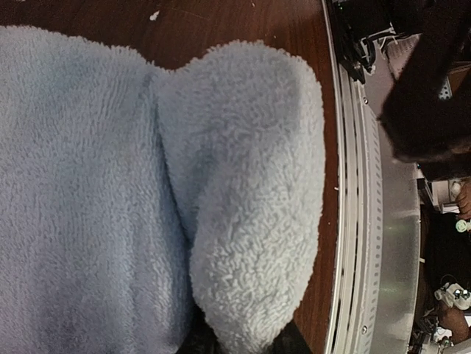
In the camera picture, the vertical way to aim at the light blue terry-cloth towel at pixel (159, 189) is up.
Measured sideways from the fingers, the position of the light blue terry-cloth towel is 0.03 m left.
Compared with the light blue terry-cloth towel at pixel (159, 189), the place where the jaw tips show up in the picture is lower.
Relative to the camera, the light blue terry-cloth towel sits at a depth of 0.08 m.
